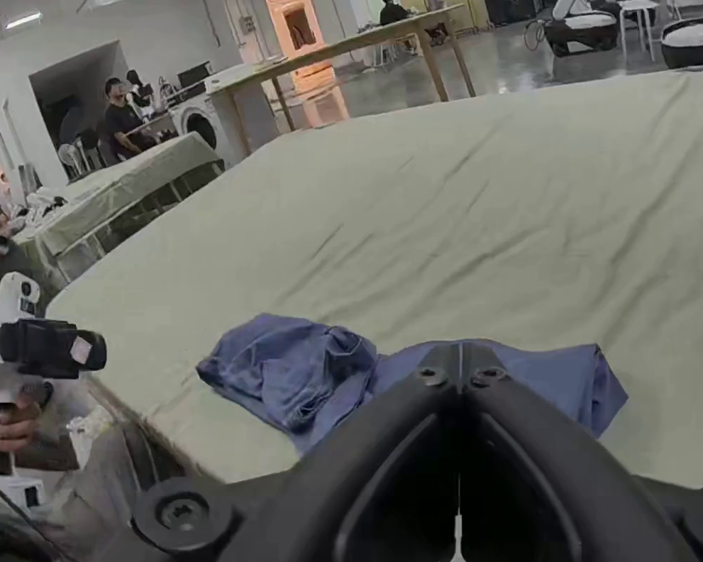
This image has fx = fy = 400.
- Need depth of the point at [239, 267] from the camera. Report lengths in metres.
- 0.707 metres
- Does the camera see the point at [425, 269] from a shorter distance than the point at [218, 189]? Return a boolean.
- true
- Camera distance of the point at [274, 225], in metres?
- 0.806 metres
- How far is the point at [667, 445] away from the point at [691, 189], in metres?
- 0.359 metres
